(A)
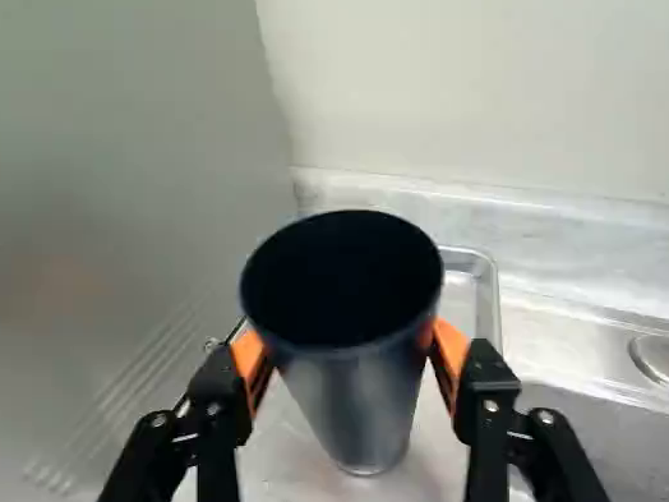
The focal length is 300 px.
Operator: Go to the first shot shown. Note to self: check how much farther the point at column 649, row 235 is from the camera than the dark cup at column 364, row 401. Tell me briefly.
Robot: About 14.6 cm further away.
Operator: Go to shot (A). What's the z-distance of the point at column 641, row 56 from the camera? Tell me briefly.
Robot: 22.1 cm from the camera.
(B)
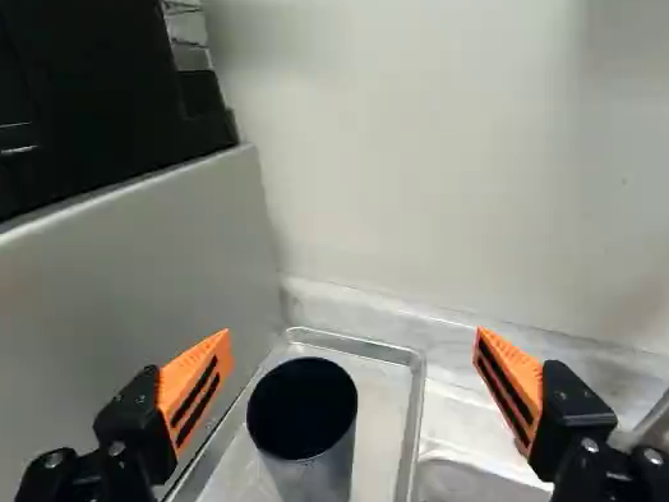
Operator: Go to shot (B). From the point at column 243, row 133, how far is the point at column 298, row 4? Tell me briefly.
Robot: My estimate is 16.3 cm.
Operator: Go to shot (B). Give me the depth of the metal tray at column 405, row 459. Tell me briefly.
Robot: It's roughly 33.4 cm from the lens.
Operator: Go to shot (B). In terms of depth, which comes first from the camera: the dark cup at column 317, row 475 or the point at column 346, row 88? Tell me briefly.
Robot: Should be the dark cup at column 317, row 475.
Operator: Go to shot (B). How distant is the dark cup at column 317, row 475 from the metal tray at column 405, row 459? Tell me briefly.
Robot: roughly 16.1 cm
